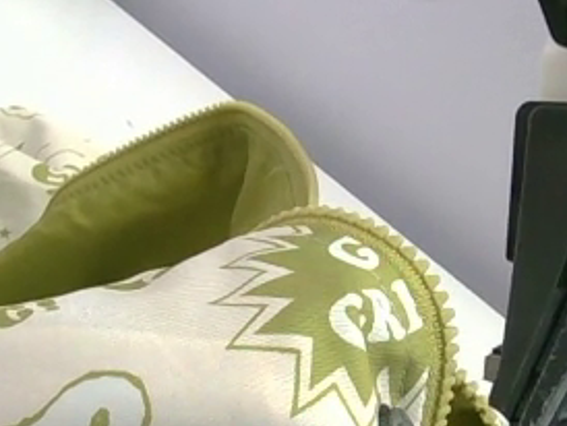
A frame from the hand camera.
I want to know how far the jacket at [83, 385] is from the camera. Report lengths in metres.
0.129
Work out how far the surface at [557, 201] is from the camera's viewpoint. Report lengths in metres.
0.223
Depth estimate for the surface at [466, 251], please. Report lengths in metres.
0.779
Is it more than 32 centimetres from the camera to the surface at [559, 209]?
Nope
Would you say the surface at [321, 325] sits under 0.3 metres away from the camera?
Yep
